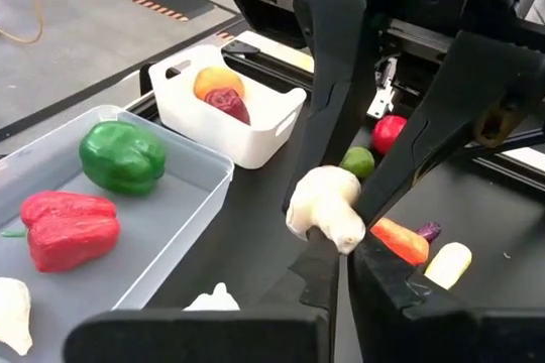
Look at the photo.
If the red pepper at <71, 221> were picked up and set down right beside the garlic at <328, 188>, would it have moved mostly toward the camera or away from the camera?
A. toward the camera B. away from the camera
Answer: A
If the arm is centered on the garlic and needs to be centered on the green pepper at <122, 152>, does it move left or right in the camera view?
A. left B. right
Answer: A
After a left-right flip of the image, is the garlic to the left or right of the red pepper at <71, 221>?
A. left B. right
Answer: A
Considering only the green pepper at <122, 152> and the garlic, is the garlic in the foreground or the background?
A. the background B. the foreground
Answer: B
